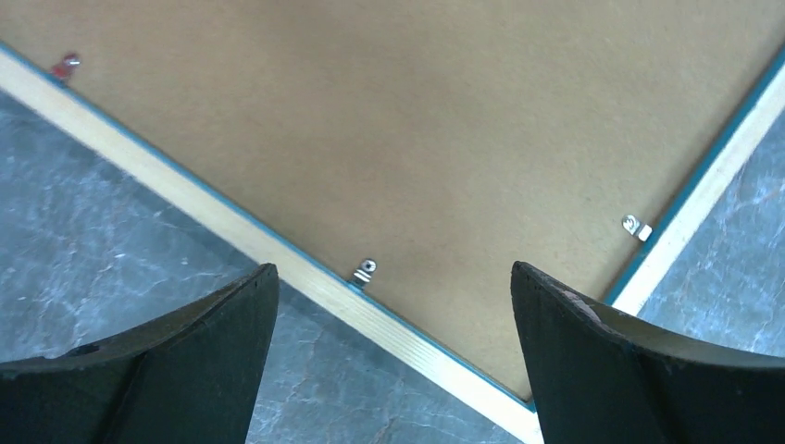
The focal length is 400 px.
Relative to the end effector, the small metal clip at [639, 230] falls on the right.
